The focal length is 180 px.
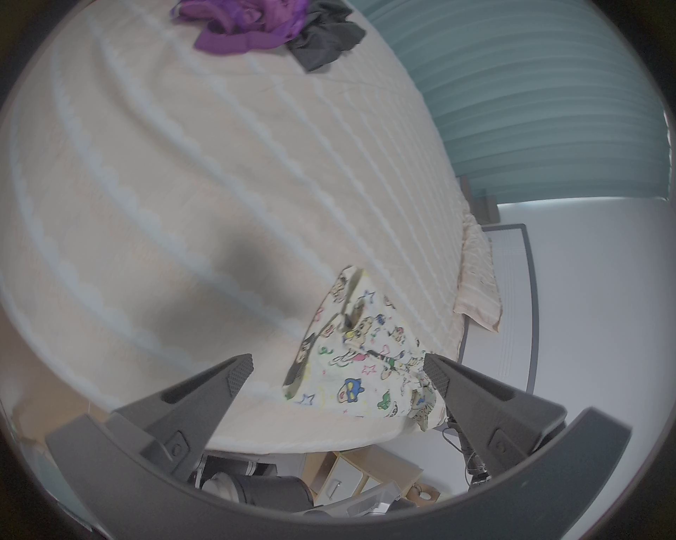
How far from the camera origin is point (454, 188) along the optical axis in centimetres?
91.9

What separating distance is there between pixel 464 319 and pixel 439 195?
77.9cm

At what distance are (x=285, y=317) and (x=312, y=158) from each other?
20.2 centimetres

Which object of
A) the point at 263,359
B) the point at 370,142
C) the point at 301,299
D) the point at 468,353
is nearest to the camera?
the point at 263,359

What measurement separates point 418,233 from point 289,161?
0.362 metres

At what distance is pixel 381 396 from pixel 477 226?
3.767 ft

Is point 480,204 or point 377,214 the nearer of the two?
point 377,214

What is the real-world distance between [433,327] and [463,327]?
61.9 centimetres

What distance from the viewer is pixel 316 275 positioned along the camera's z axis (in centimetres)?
22.0

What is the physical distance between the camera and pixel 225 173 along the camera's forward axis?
145mm

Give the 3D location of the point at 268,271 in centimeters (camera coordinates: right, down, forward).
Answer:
(-7.0, 0.1, 17.8)

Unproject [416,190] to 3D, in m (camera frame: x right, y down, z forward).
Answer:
(0.218, -0.220, 0.453)

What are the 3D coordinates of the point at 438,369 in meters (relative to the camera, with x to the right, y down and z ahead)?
(0.051, 0.050, 0.077)

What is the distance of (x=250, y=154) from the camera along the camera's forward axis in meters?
0.162

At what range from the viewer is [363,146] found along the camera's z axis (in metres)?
0.294

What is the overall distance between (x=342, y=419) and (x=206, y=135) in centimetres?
41.5

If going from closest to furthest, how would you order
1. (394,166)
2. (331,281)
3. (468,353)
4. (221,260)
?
(221,260)
(331,281)
(394,166)
(468,353)

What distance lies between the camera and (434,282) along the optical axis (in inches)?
20.50

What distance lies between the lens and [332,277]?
0.781ft

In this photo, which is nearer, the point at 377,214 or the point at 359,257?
the point at 359,257

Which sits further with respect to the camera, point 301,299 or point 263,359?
point 301,299

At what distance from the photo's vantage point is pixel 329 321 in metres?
0.230

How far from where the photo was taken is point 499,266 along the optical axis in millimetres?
991
